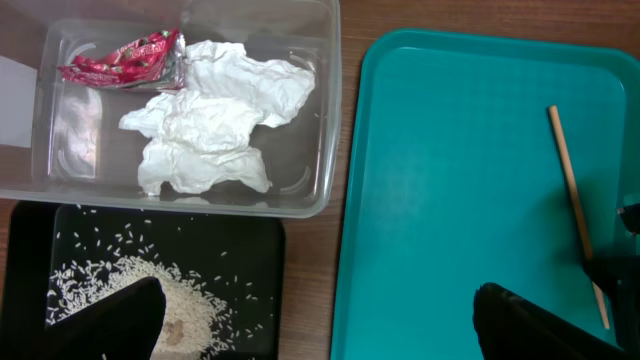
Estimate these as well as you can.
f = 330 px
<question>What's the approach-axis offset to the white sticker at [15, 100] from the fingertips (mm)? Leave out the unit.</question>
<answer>238</answer>
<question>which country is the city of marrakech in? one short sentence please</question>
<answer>marrakech is in morocco.</answer>
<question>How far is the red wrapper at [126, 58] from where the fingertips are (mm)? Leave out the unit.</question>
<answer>334</answer>
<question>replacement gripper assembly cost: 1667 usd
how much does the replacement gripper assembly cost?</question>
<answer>1667 usd</answer>
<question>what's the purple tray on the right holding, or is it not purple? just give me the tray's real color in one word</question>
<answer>teal</answer>
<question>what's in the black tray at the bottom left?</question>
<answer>loose grains of white rice</answer>
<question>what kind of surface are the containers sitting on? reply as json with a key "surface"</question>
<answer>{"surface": "brown wood-look surface"}</answer>
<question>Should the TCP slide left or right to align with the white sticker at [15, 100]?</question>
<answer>left</answer>
